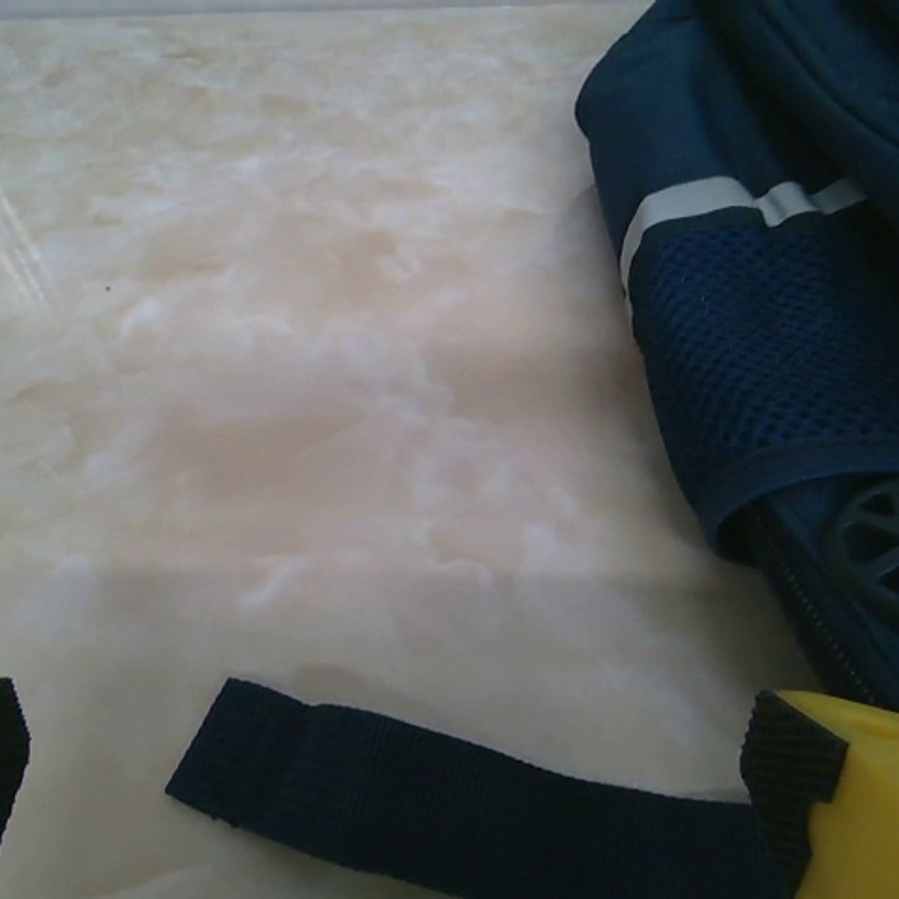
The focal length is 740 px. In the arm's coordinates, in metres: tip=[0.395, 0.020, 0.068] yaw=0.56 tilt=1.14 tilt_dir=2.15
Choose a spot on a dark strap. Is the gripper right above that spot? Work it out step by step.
Dark strap: pixel (366, 791)
Where the gripper would land: (389, 822)
Offset right in the image ≈ -0.005 m
Offset up in the image ≈ 0.005 m
Image right, in the arm's axes = (cos(yaw), sin(yaw)) = (cos(0.56), sin(0.56)) = (0.847, 0.531)
Image up, in the arm's axes = (-sin(yaw), cos(yaw)) = (-0.531, 0.847)
Move = offset right · image right + offset up · image up = -0.005 · (0.847, 0.531) + 0.005 · (-0.531, 0.847) = (-0.007, 0.002) m
New position = tip + move = (0.395, 0.020) + (-0.007, 0.002) = (0.388, 0.022) m
Distance to move = √((-0.007)² + 0.002²) = 0.007 m
Lined up (within 0.02 m)? 0.007 < 0.02, so yes
